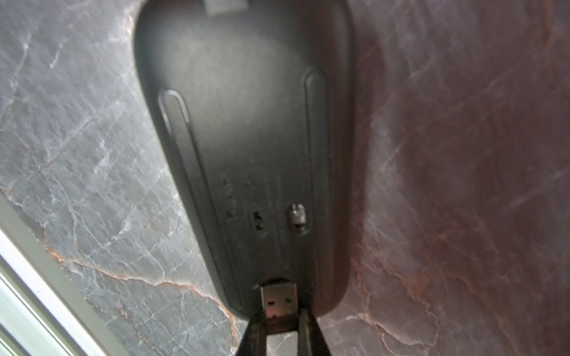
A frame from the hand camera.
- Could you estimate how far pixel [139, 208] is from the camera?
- Its depth is about 10 cm.
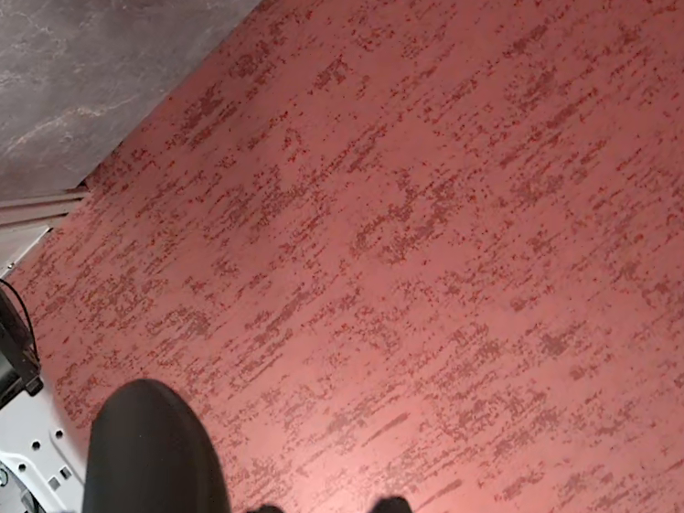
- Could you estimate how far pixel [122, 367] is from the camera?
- Its depth is about 78 cm.
